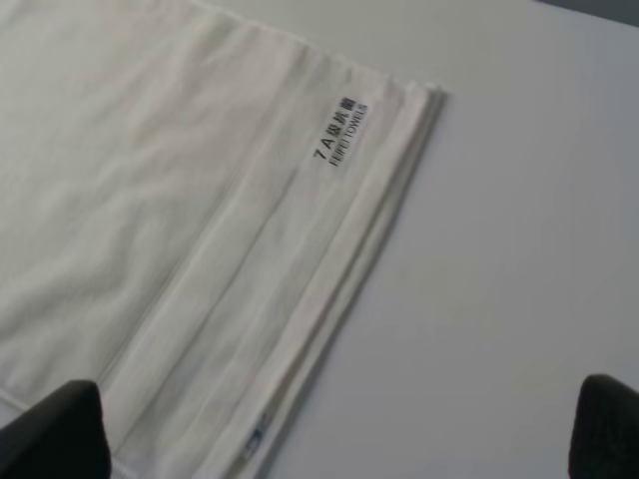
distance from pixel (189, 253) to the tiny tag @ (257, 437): 13 cm
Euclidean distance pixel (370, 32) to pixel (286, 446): 32 cm
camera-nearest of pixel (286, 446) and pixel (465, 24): pixel (286, 446)
